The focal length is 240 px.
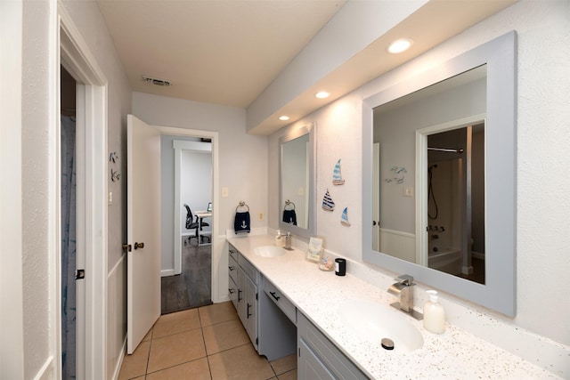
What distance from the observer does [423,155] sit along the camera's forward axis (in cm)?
127

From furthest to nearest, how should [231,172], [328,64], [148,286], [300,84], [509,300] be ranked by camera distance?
[231,172] → [148,286] → [300,84] → [328,64] → [509,300]

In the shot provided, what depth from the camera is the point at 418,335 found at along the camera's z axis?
1028 millimetres

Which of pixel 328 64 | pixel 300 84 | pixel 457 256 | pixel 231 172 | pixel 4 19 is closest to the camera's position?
pixel 4 19

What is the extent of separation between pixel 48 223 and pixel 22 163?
0.24m

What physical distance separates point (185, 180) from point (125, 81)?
14.8 feet

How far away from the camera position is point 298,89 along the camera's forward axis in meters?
1.78

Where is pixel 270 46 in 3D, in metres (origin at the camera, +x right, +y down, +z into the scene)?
(-0.11, -1.04, 1.71)

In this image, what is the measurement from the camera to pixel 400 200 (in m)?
1.39

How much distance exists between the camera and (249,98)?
2682mm

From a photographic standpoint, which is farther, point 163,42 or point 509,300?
point 163,42

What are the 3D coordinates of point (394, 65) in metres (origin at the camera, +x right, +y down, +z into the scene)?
(0.61, -0.69, 1.32)

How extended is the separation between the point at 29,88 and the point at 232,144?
228cm

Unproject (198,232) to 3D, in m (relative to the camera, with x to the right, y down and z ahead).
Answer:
(-2.17, 1.07, 5.93)

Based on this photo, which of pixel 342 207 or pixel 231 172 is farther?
pixel 231 172

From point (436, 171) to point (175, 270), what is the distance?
3.79 metres

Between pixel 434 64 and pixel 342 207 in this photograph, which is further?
pixel 342 207

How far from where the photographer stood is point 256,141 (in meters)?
3.10

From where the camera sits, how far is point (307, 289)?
143 centimetres

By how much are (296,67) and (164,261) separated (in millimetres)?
3387

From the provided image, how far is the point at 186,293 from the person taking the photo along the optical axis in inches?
124

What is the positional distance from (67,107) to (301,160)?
1998 millimetres

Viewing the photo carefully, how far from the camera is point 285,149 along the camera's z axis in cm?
266
